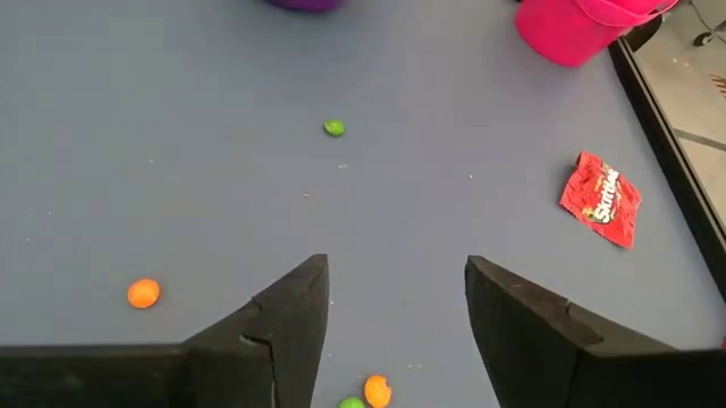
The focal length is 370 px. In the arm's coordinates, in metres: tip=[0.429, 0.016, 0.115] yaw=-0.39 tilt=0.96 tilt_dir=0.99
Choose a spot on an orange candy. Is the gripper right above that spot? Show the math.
Orange candy: pixel (144, 289)
Where the gripper would land: (326, 348)
Gap right in the picture ≈ -0.097 m
Gap up in the picture ≈ 0.021 m
Picture right, in the arm's axes = (cos(yaw), sin(yaw)) = (cos(-0.39), sin(-0.39)) = (0.925, -0.380)
Picture up, in the arm's axes = (-sin(yaw), cos(yaw)) = (0.380, 0.925)
Move = gap right × picture right + gap up × picture up = -0.097 × (0.925, -0.380) + 0.021 × (0.380, 0.925) = (-0.082, 0.056) m
Goal = tip + move = (0.429, 0.016) + (-0.082, 0.056) = (0.347, 0.072) m
Distance to move = √((-0.082)² + 0.056²) = 0.099 m
Lined up (within 0.02 m)? 0.099 ≥ 0.02, so no
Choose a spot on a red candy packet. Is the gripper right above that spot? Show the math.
Red candy packet: pixel (601, 197)
Where the gripper would land: (326, 348)
Gap right in the picture ≈ 0.244 m
Gap up in the picture ≈ 0.143 m
Picture right, in the arm's axes = (cos(yaw), sin(yaw)) = (cos(-0.39), sin(-0.39)) = (0.925, -0.380)
Picture up, in the arm's axes = (-sin(yaw), cos(yaw)) = (0.380, 0.925)
Move = gap right × picture right + gap up × picture up = 0.244 × (0.925, -0.380) + 0.143 × (0.380, 0.925) = (0.280, 0.040) m
Goal = tip + move = (0.429, 0.016) + (0.280, 0.040) = (0.709, 0.056) m
Distance to move = √(0.280² + 0.040²) = 0.283 m
Lined up (within 0.02 m)? 0.283 ≥ 0.02, so no
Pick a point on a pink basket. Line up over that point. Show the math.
Pink basket: pixel (568, 28)
Where the gripper would land: (326, 348)
Gap right in the picture ≈ 0.245 m
Gap up in the picture ≈ 0.345 m
Picture right, in the arm's axes = (cos(yaw), sin(yaw)) = (cos(-0.39), sin(-0.39)) = (0.925, -0.380)
Picture up, in the arm's axes = (-sin(yaw), cos(yaw)) = (0.380, 0.925)
Move = gap right × picture right + gap up × picture up = 0.245 × (0.925, -0.380) + 0.345 × (0.380, 0.925) = (0.358, 0.226) m
Goal = tip + move = (0.429, 0.016) + (0.358, 0.226) = (0.787, 0.242) m
Distance to move = √(0.358² + 0.226²) = 0.423 m
Lined up before the move (within 0.02 m)? 0.423 ≥ 0.02, so no
